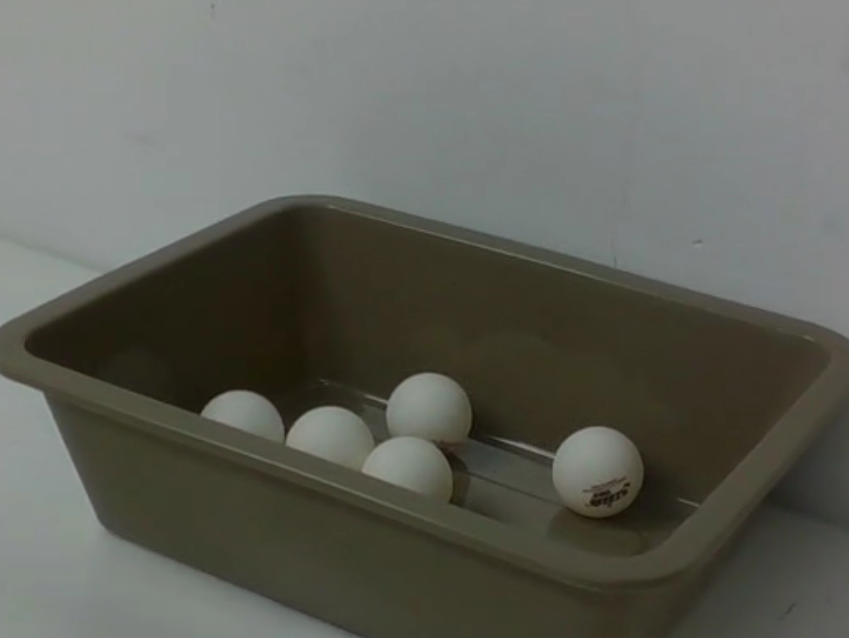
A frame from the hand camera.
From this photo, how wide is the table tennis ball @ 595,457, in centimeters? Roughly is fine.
It measures about 4 centimeters.
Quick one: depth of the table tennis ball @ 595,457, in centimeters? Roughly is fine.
The depth is 66 centimeters.
